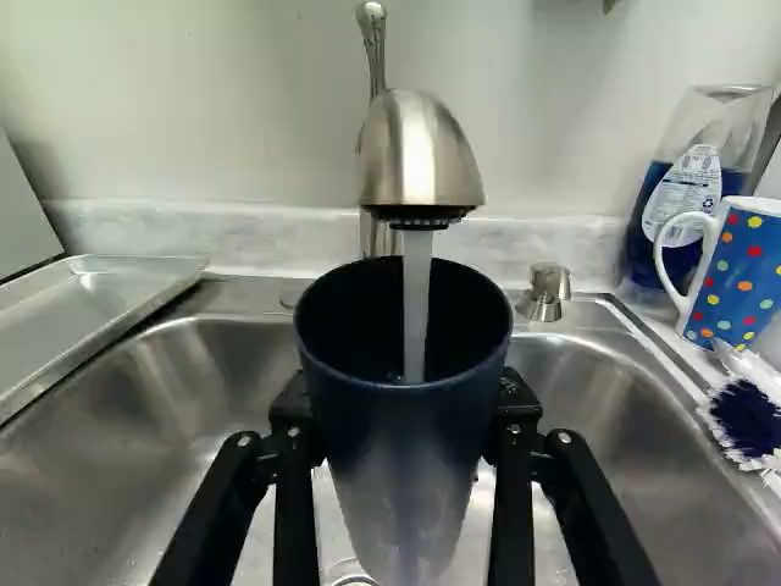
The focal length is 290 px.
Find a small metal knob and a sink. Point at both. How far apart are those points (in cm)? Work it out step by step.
Small metal knob: pixel (547, 291), depth ≈ 32.7 cm
Sink: pixel (159, 392), depth ≈ 32.9 cm
Difference across the image ≈ 45.4 cm
Depth difference = 32.9 − 32.7 = 0.2 cm
Straight-line distance = √(difference across the image² + depth difference²) = √(45.4² + 0.2²) = 45.4 cm
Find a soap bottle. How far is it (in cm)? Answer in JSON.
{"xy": [696, 183], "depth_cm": 29.5}
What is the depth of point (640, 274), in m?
0.359
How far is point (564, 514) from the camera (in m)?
0.107
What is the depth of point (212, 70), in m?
0.345
